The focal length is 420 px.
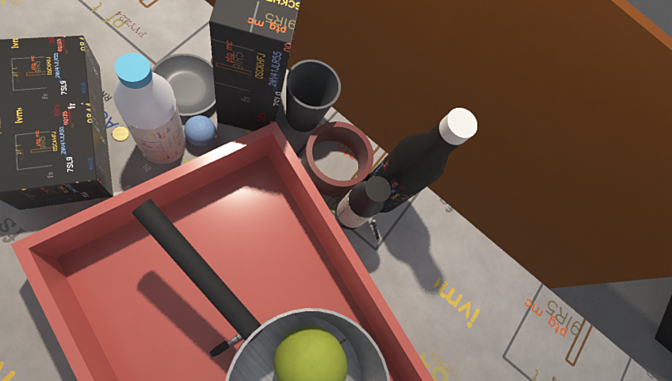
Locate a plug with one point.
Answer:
(224, 345)

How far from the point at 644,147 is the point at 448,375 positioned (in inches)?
20.22

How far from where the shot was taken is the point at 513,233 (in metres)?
1.150

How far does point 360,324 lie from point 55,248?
0.363 metres

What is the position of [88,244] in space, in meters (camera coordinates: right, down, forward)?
(-0.291, 0.064, 0.498)

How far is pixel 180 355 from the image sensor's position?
19.18 inches

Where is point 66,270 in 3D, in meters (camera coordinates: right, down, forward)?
(-0.309, 0.091, 0.485)

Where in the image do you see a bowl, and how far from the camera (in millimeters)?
(189,82), 583 millimeters

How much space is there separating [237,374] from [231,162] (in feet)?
0.822

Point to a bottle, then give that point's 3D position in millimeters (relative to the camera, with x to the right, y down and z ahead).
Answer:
(148,109), at (-187, -80, 422)

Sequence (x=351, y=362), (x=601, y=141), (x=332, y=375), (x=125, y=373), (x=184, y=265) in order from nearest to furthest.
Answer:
(x=184, y=265) → (x=332, y=375) → (x=125, y=373) → (x=351, y=362) → (x=601, y=141)

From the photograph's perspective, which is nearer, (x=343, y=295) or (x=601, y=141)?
(x=343, y=295)

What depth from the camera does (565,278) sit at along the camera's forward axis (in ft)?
3.781

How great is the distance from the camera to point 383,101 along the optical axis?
1077mm

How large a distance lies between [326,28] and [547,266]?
86.1cm

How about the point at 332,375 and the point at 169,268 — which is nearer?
the point at 332,375

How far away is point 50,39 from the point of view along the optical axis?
0.491 meters

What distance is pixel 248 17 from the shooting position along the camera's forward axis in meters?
0.392

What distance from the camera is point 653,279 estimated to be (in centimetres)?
155.9

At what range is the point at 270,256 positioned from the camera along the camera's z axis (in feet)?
1.779
